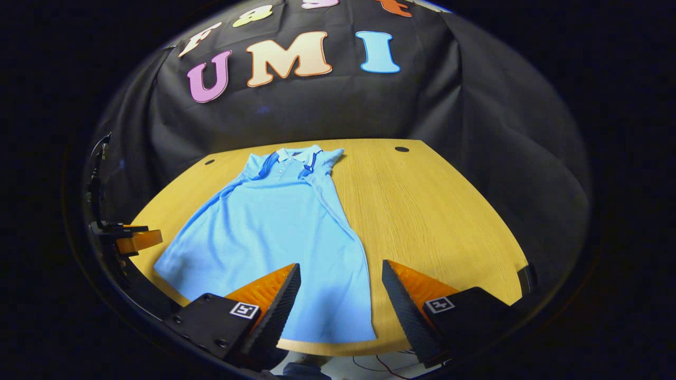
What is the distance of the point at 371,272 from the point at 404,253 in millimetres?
63

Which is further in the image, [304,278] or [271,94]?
[271,94]

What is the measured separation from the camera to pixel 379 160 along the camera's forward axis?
50.5 centimetres

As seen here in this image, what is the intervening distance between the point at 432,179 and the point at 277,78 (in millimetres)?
706

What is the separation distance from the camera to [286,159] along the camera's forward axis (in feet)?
1.74

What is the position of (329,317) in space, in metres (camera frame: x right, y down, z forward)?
(-0.011, 0.170, 0.152)

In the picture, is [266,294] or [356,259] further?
[356,259]

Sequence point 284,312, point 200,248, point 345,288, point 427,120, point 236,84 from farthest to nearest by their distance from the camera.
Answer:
1. point 427,120
2. point 236,84
3. point 200,248
4. point 345,288
5. point 284,312

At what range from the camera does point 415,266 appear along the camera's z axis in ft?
0.68

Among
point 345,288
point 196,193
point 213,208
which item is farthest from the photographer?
point 196,193

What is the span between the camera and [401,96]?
574 millimetres

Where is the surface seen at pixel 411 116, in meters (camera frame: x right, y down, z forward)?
(0.335, -0.402, 0.647)

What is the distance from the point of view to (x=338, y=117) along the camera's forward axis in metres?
0.64

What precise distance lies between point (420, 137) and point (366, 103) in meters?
0.33

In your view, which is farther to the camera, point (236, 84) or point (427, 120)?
point (427, 120)

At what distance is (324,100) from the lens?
0.59 meters

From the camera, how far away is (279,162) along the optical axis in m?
0.52

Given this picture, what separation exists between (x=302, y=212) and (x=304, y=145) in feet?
1.42

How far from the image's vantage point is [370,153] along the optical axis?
55.5cm

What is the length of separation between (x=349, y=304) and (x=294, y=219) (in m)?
0.20

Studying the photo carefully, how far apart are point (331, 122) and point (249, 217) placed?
1.799ft

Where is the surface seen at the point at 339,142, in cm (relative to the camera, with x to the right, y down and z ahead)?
(0.3, -23.8, 66.0)

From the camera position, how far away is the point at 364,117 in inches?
25.30
